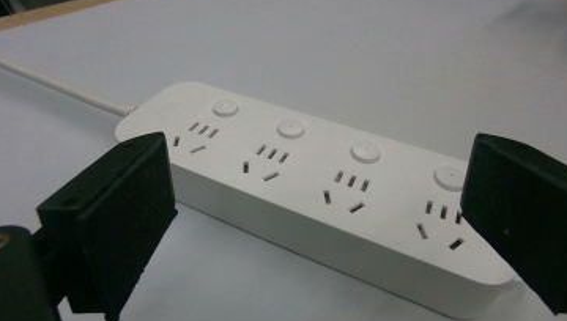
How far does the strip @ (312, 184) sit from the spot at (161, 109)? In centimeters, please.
10.5 centimetres.
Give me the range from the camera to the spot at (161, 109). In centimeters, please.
20.4 centimetres.
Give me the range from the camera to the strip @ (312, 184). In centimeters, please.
16.0 centimetres.
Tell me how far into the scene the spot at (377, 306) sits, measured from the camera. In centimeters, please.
14.7 centimetres.
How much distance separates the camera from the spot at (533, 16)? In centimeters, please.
39.5 centimetres.
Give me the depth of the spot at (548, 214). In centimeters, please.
7.0 centimetres.
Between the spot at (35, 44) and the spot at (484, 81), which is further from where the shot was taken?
The spot at (35, 44).
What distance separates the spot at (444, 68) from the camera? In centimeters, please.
30.3 centimetres.
